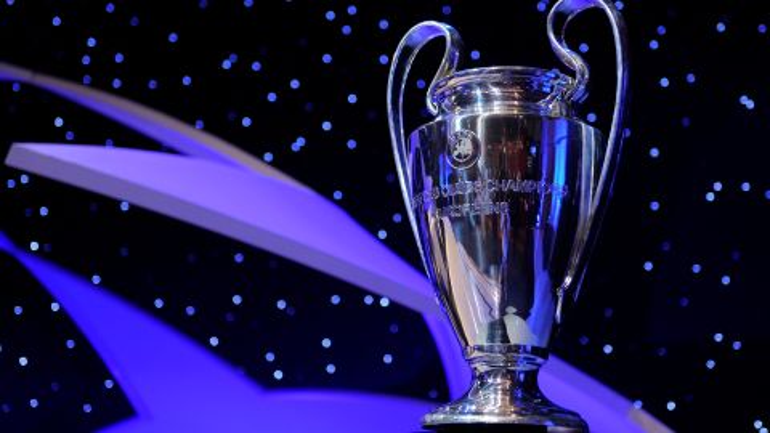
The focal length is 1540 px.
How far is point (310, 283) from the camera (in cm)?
317.8
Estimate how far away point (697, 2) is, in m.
3.081
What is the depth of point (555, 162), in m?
2.437
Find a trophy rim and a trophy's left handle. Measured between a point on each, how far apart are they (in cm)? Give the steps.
Trophy rim: at (507, 89), depth: about 247.3 cm
Trophy's left handle: at (398, 98), depth: about 261.3 cm
Gap across the image: about 17.4 cm
Depth gap = 261.3 - 247.3 = 14.0 cm
Straight-line distance = sqrt(gap across the image^2 + depth gap^2) = sqrt(17.4^2 + 14.0^2) = 22.3 cm
